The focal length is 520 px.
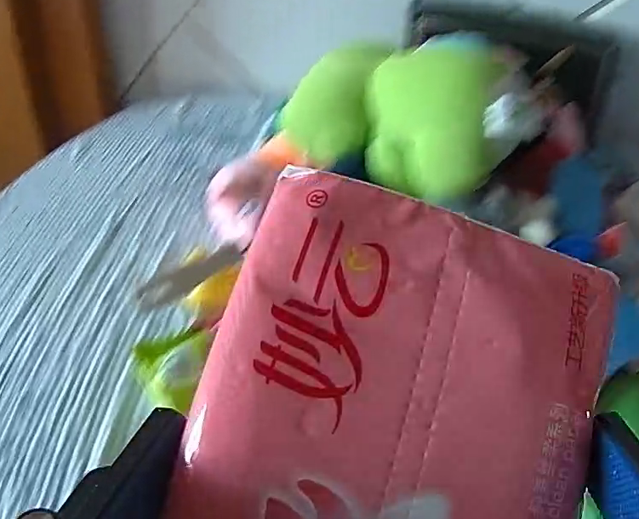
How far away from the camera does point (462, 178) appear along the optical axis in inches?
14.44

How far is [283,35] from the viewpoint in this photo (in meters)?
0.756

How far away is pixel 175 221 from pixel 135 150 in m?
0.184

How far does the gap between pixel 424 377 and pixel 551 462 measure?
3.3cm

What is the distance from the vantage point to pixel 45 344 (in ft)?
1.381

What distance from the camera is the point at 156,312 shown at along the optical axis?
452mm

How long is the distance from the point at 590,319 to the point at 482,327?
0.092 ft

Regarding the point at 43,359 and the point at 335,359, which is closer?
the point at 335,359

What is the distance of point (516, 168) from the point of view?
383 mm

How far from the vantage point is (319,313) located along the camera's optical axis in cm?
10.5

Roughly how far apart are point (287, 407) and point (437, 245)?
4.6cm

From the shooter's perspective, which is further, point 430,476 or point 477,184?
point 477,184

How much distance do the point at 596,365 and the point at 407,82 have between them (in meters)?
0.324

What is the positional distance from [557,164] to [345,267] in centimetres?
34.8

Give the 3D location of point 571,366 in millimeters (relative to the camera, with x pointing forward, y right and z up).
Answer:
(103, 54, -23)

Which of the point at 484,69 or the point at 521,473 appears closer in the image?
the point at 521,473

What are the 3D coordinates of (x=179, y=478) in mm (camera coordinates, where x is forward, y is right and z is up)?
(96, -29, -43)

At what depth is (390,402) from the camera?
100 millimetres

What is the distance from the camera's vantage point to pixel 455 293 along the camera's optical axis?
107mm

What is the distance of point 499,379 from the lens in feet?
0.330

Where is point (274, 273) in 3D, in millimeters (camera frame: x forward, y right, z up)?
(107, -9, -3)
